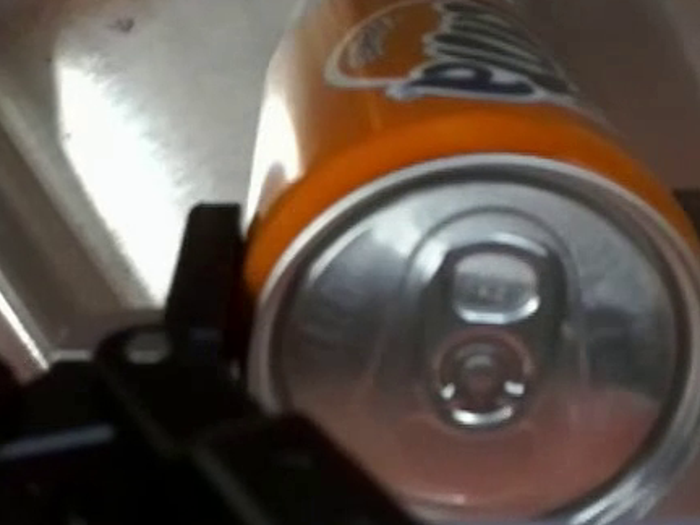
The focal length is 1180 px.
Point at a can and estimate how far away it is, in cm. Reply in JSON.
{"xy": [486, 329], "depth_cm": 13.8}
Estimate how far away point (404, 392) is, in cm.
14.1
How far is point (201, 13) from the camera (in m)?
0.232
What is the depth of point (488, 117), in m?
0.137
